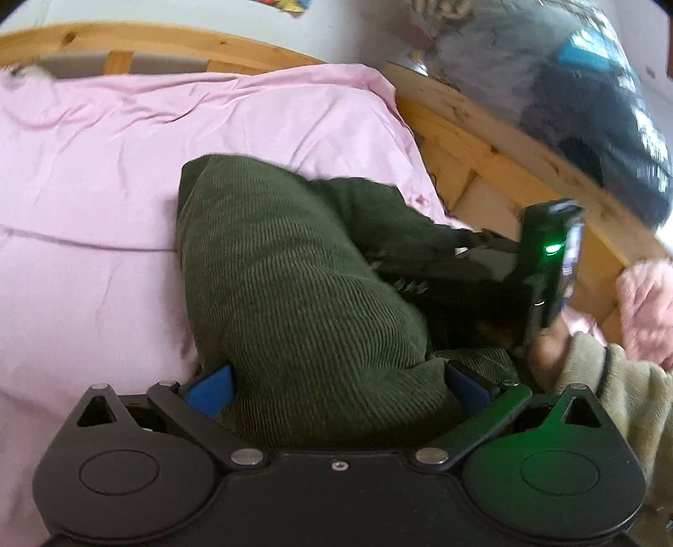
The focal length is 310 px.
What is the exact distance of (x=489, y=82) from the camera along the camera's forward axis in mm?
412

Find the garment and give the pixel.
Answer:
(295, 295)

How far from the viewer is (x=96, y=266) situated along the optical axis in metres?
0.207

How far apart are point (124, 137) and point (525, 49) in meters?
0.610

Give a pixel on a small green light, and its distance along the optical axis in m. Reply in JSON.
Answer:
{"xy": [551, 249], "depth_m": 0.150}

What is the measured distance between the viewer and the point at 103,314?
193 millimetres

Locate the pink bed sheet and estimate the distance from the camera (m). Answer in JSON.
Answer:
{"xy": [105, 202], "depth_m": 0.239}

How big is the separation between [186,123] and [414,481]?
1.512ft

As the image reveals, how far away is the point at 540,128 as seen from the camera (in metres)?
0.399

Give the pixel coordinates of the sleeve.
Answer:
[618,400]

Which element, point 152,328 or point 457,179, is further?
point 457,179

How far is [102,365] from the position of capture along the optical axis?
6.84 inches

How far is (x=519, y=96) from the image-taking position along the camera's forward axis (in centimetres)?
38.9

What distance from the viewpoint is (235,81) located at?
0.435 m

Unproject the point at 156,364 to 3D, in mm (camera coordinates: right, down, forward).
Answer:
(-138, 56, 201)

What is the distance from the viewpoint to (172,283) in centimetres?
24.8

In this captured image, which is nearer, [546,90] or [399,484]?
[399,484]

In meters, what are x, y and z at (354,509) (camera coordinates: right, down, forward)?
(0.002, 0.038, 0.045)

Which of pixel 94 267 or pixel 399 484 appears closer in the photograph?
pixel 399 484

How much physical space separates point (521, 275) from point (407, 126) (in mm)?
493

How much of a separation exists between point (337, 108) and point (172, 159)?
28.5cm
